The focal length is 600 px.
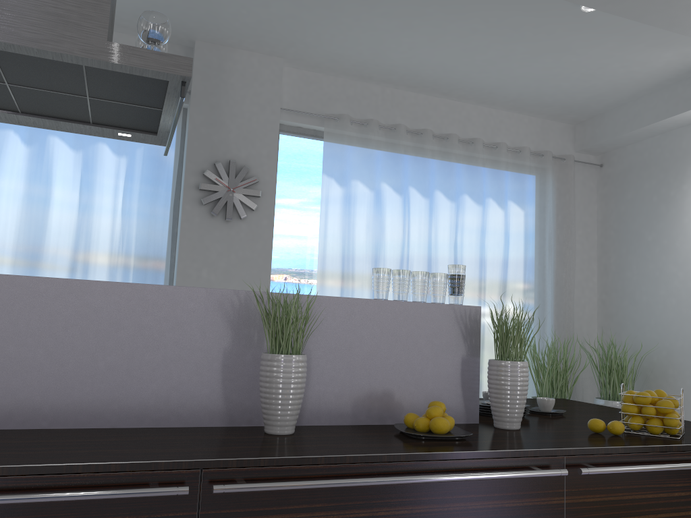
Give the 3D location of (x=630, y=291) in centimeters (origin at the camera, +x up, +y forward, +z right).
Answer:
(-33, 597, 284)

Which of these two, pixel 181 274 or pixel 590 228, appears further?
pixel 590 228

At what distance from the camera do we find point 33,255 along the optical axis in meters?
4.44

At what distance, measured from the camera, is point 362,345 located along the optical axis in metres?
2.14

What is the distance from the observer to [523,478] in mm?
1780

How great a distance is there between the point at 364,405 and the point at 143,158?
11.3 feet

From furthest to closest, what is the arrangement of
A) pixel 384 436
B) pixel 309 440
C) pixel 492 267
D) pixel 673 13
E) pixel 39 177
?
pixel 492 267 > pixel 39 177 > pixel 673 13 > pixel 384 436 > pixel 309 440

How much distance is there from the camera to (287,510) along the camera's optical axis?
152 centimetres

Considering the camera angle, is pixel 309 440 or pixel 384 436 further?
pixel 384 436

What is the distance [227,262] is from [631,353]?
4.02 m

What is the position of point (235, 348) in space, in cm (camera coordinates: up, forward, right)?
(-30, 198, -37)

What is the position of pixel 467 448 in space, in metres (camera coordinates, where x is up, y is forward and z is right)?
(-0.56, 1.76, 0.36)

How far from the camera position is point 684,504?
1993 mm

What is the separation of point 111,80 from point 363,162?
347 centimetres

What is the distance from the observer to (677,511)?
6.50 ft

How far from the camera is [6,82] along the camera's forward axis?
2.23 metres

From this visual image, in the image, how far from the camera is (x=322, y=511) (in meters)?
1.55

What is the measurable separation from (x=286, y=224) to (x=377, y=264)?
0.90m

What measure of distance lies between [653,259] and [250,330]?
498 centimetres

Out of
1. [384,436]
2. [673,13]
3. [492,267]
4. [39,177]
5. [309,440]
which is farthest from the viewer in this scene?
[492,267]

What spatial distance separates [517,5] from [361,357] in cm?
319

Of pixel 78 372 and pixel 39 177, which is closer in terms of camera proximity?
pixel 78 372

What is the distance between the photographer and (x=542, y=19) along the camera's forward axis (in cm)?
438
